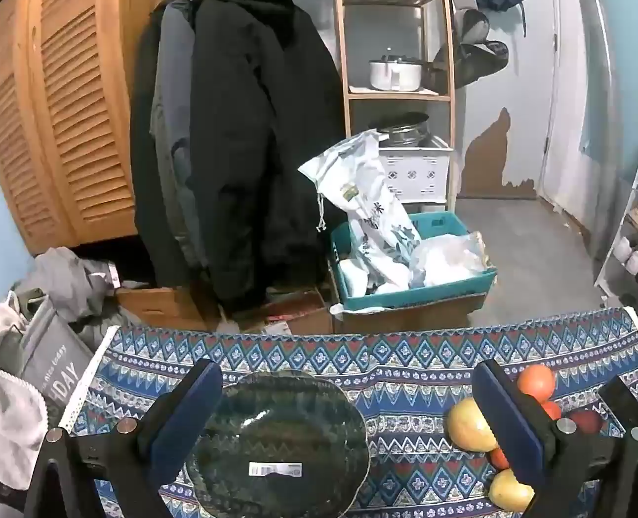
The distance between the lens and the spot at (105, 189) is 67.8 cm.
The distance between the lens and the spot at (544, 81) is 117.4 cm.
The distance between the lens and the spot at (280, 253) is 75.9 cm.
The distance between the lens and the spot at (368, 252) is 66.7 cm.
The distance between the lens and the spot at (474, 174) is 160.3 cm.
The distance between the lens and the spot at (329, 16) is 79.8 cm.
